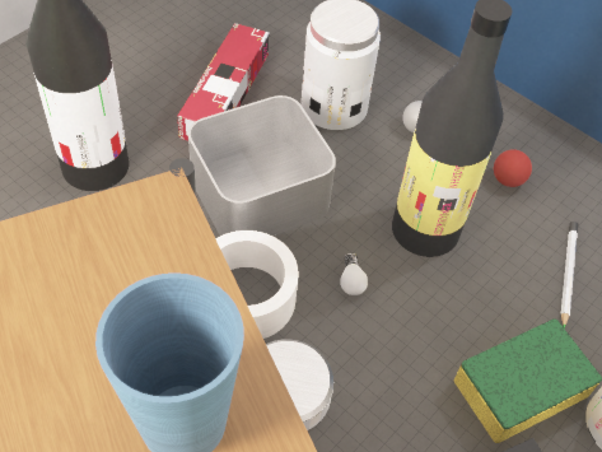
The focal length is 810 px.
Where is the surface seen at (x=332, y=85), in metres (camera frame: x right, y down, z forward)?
(0.036, -0.158, 0.915)

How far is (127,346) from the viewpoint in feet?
1.338

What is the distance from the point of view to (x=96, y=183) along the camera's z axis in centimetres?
89.4

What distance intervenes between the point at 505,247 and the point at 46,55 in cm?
51.5

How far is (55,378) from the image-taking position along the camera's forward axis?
0.468m

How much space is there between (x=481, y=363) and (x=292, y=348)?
0.179 meters

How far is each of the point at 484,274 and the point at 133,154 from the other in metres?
0.420

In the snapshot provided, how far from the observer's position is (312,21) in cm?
88.6

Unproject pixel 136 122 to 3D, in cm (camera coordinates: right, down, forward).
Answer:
(-19.6, -12.3, 96.8)

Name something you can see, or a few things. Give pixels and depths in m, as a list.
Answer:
- sponge (526, 380): 0.752 m
- jar (340, 63): 0.887 m

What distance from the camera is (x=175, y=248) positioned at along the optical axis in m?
0.527

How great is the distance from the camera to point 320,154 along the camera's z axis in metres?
0.886

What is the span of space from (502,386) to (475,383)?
25mm

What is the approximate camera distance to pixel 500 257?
34.69 inches

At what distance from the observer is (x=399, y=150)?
96.6cm
